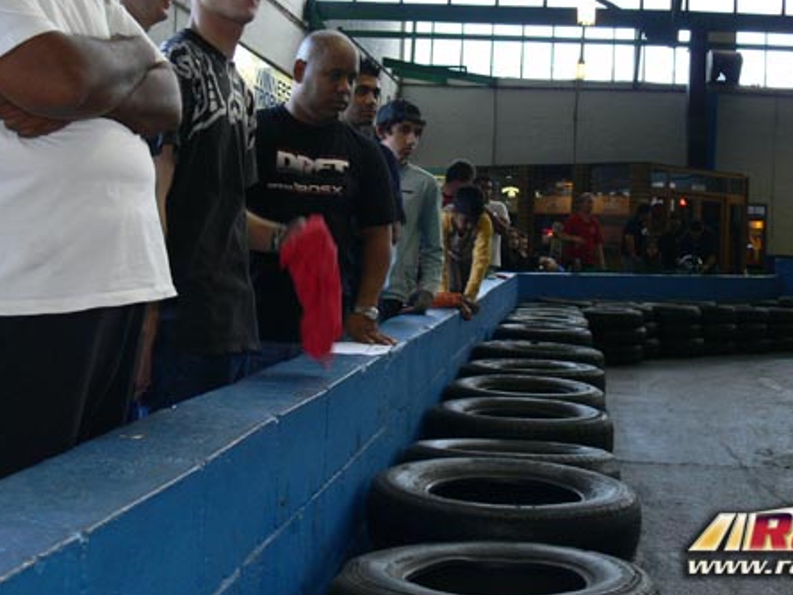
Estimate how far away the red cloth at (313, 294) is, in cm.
265.0
